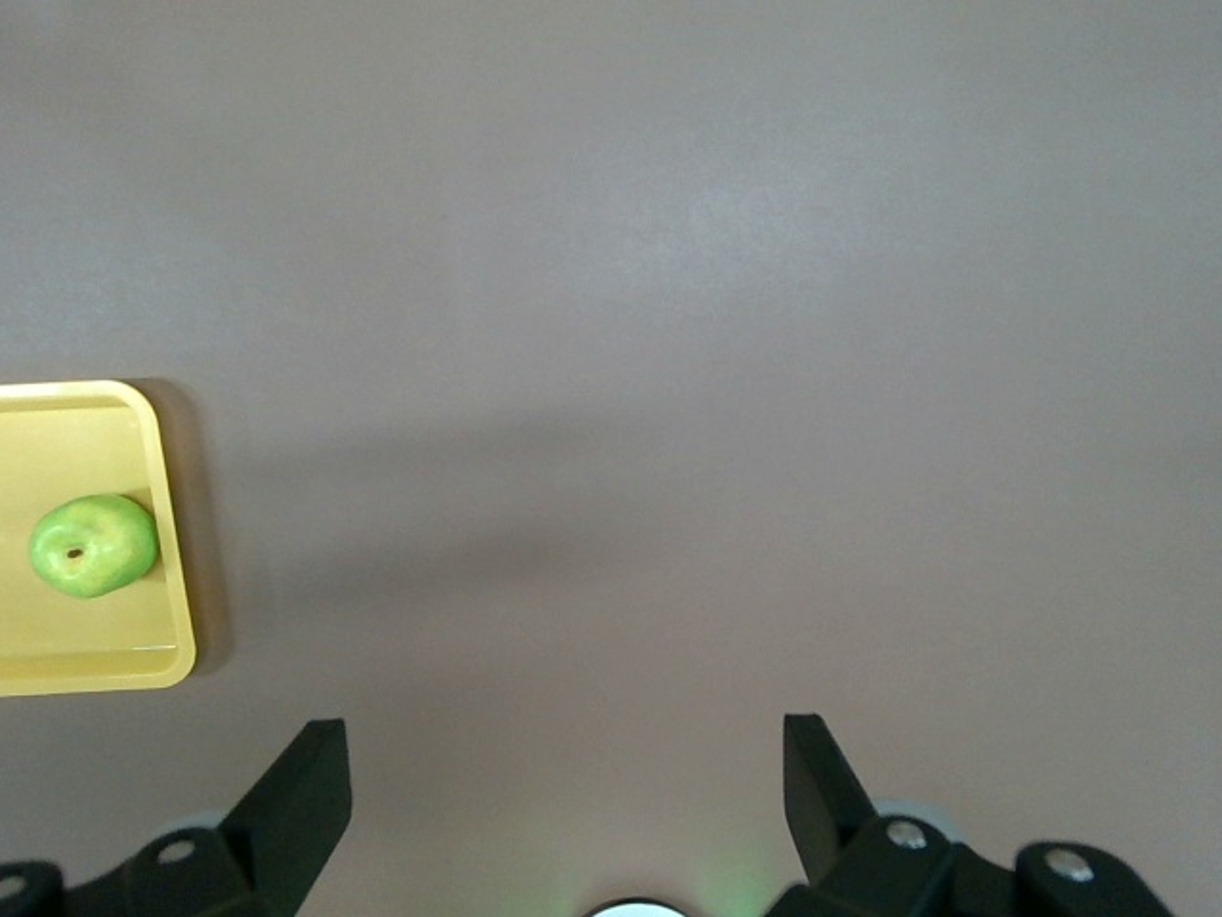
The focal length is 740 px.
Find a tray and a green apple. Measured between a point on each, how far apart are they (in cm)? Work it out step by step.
Tray: pixel (73, 438), depth ≈ 60.9 cm
Green apple: pixel (96, 543), depth ≈ 56.2 cm
Difference in the image plane ≈ 9.7 cm
Depth difference = 60.9 - 56.2 = 4.7 cm
Total distance = √(difference in the image plane² + depth difference²) = √(9.7² + 4.7²) = 10.8 cm
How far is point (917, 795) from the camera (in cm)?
68.0
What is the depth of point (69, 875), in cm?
69.3
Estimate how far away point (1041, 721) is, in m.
0.665
